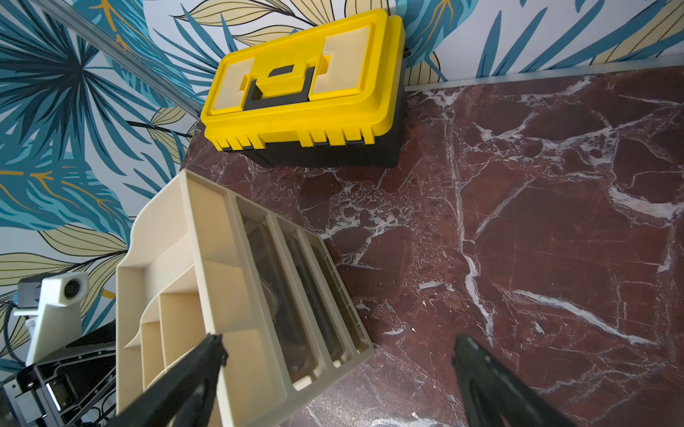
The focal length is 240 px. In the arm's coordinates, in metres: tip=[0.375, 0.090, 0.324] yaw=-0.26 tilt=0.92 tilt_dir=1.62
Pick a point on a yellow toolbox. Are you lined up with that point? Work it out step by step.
Yellow toolbox: at (305, 104)
Spot straight below the gripper: (413, 325)
Error right in the picture ≈ -0.099 m
Error up in the picture ≈ 0.266 m
Picture right, in the arm's axes = (cos(yaw), sin(yaw)) = (cos(-0.26), sin(-0.26)) = (0.966, -0.257)
Picture up, in the arm's axes = (-sin(yaw), cos(yaw)) = (0.257, 0.966)
Move = error right × picture right + error up × picture up = -0.099 × (0.966, -0.257) + 0.266 × (0.257, 0.966) = (-0.027, 0.282) m
Target = tip + move = (0.375, 0.090) + (-0.027, 0.282) = (0.348, 0.372) m
Distance to move = √((-0.027)² + 0.282²) = 0.283 m
Lined up (within 0.02 m)? 0.283 ≥ 0.02, so no
